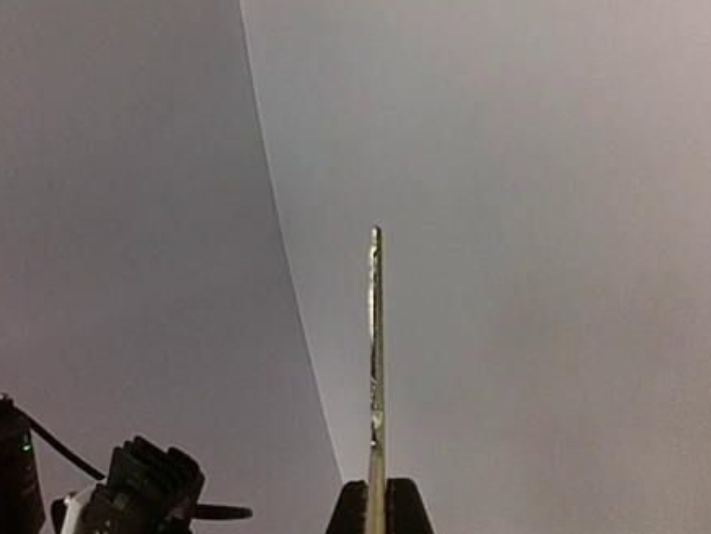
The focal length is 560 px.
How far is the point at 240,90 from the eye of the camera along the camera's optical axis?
715mm

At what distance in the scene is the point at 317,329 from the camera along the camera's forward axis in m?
0.738

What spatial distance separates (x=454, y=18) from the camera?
47.1 centimetres

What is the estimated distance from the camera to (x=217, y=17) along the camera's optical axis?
0.694 m

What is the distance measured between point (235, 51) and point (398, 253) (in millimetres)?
366

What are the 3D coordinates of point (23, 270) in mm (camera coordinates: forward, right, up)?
(538, -360, -10)

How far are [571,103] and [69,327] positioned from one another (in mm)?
550

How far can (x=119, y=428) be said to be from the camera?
59.5cm

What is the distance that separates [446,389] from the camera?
23.02 inches

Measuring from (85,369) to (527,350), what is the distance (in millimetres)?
468

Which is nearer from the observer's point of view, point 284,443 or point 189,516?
point 189,516

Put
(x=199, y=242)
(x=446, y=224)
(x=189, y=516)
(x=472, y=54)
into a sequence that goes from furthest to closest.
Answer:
(x=199, y=242) → (x=446, y=224) → (x=472, y=54) → (x=189, y=516)

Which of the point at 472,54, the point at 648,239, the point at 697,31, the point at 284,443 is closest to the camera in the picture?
the point at 697,31

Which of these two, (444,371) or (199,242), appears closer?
(444,371)

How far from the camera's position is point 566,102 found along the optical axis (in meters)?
0.411

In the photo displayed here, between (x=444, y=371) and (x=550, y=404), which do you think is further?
(x=444, y=371)

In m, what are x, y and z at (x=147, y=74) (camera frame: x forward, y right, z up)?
(0.632, -0.260, 0.233)

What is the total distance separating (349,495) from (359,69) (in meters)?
0.546

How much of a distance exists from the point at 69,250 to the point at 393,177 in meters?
0.367

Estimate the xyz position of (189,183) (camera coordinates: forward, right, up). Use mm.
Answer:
(667, -205, 100)

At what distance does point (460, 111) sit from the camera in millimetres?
492

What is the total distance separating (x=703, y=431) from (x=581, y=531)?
0.584 feet

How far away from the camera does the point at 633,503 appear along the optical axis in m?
0.435
